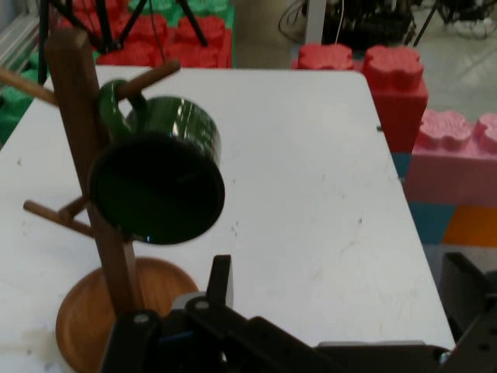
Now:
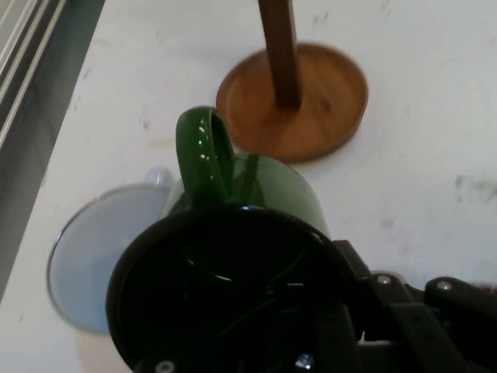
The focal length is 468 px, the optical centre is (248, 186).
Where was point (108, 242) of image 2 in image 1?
out of view
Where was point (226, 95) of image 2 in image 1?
[69, 306]
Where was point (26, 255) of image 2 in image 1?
out of view
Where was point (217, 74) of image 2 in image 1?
[70, 276]
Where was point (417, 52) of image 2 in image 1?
[253, 278]
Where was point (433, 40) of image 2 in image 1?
[268, 268]
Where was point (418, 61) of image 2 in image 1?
[253, 287]
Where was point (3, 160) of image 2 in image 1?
out of view
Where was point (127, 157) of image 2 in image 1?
out of view
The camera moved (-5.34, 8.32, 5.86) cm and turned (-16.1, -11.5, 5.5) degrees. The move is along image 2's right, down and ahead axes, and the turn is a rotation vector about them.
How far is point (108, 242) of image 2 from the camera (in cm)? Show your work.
Match in image 1: out of view, so can't triangulate
Estimated depth ≈ 36.1 cm
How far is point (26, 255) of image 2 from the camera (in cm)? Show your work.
Match in image 1: out of view, so can't triangulate
Estimated depth ≈ 44.4 cm
